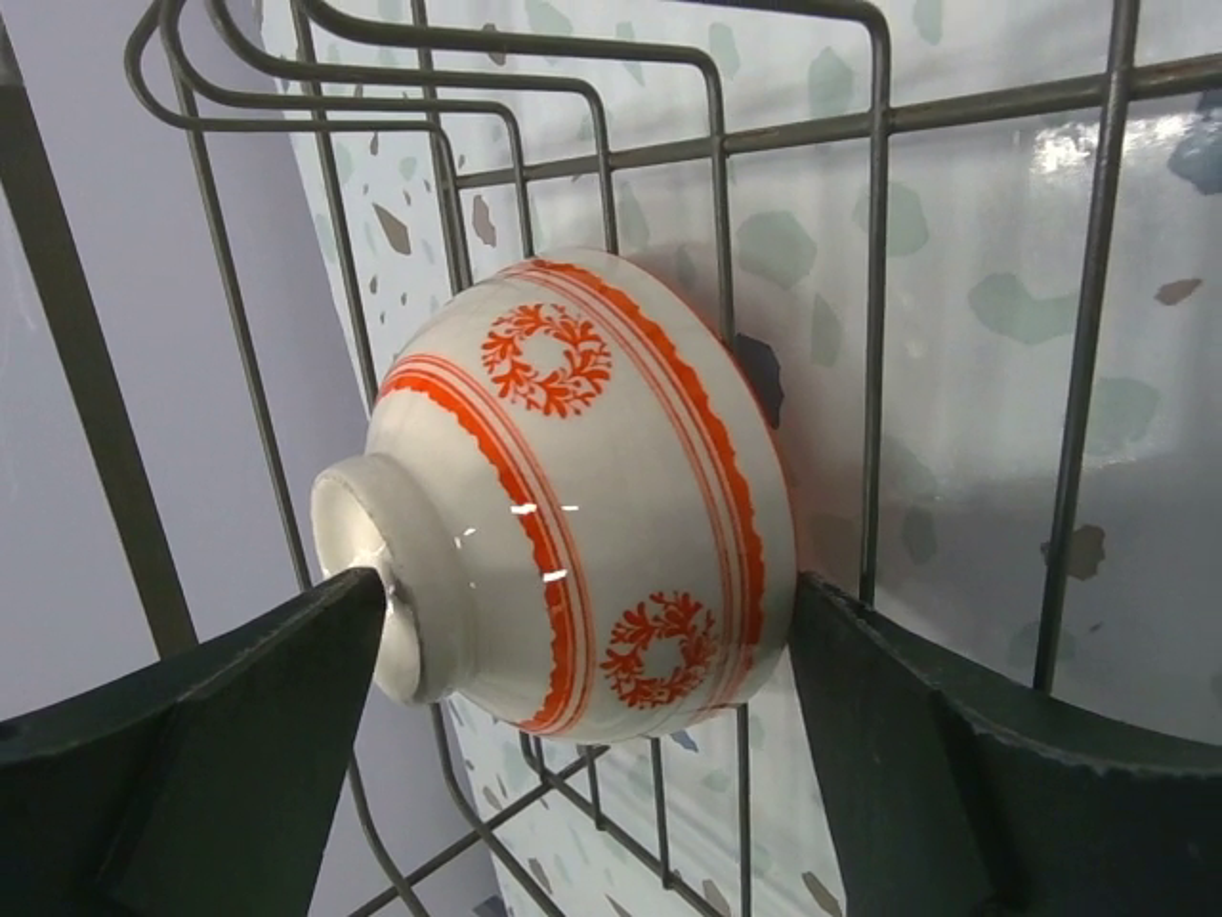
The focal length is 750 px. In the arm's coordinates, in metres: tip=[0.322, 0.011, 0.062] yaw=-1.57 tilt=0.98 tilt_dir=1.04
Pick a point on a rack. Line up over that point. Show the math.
Rack: pixel (1121, 85)
Spot straight below the gripper: (582, 587)
Error right in the picture ≈ 0.060 m
Error up in the picture ≈ 0.089 m
Picture right, in the arm's axes = (cos(yaw), sin(yaw)) = (cos(-1.57), sin(-1.57)) = (0.001, -1.000)
Picture up, in the arm's axes = (-sin(yaw), cos(yaw)) = (1.000, 0.001)
Move = error right × picture right + error up × picture up = 0.060 × (0.001, -1.000) + 0.089 × (1.000, 0.001) = (0.089, -0.060) m
New position = tip + move = (0.322, 0.011) + (0.089, -0.060) = (0.411, -0.049) m
Distance to move = √(0.089² + (-0.060)²) = 0.107 m
Already lined up (within 0.02 m)? 0.107 ≥ 0.02, so no
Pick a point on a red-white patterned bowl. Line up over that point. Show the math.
Red-white patterned bowl: pixel (562, 497)
Spot straight below the gripper: (582, 587)
Error right in the picture ≈ 0.011 m, after correcting for the viewing angle (in raw pixels, the point is left of the landing spot)
Error up in the picture ≈ 0.027 m
Picture right, in the arm's axes = (cos(yaw), sin(yaw)) = (cos(-1.57), sin(-1.57)) = (0.001, -1.000)
Picture up, in the arm's axes = (-sin(yaw), cos(yaw)) = (1.000, 0.001)
Move = error right × picture right + error up × picture up = 0.011 × (0.001, -1.000) + 0.027 × (1.000, 0.001) = (0.027, -0.011) m
New position = tip + move = (0.322, 0.011) + (0.027, -0.011) = (0.349, 0.000) m
Distance to move = √(0.027² + (-0.011)²) = 0.029 m
Already lined up (within 0.02 m)? 0.029 ≥ 0.02, so no
